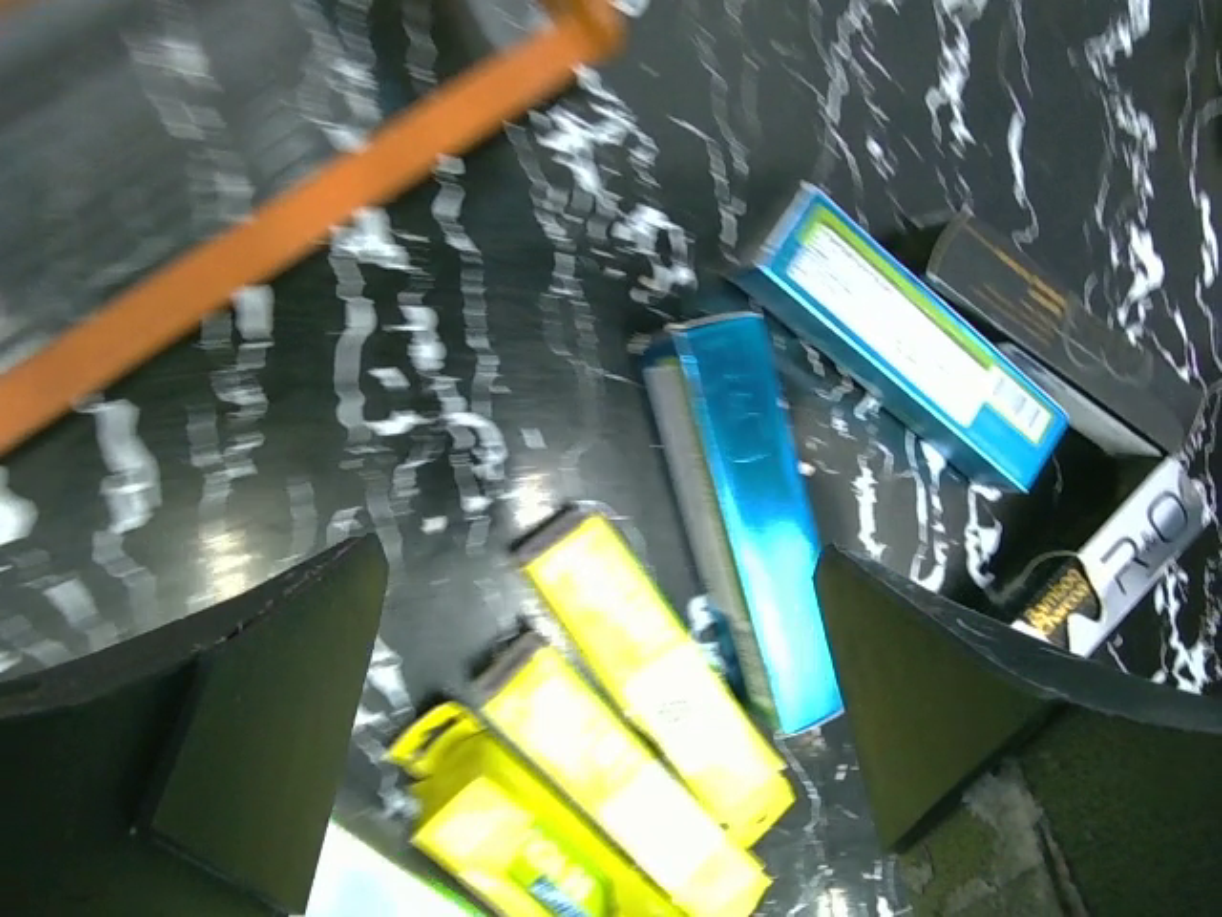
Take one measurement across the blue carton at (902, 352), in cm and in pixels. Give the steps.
Actual span ≈ 5.3 cm
Opposite edges: (871, 389), (944, 304)
Apparent span = √((944 − 871)² + (389 − 304)²) = 112 px
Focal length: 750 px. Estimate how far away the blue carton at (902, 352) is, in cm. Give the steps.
Depth = focal length × actual span ÷ apparent span = 750 × 5.3 ÷ 112 = 35.5 cm
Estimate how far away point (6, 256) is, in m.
0.286
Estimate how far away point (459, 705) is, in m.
0.339
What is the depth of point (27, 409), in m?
0.273
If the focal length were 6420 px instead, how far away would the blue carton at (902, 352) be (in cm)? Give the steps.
Depth = focal length × actual span ÷ apparent span = 6420 × 5.3 ÷ 112 = 303.8 cm
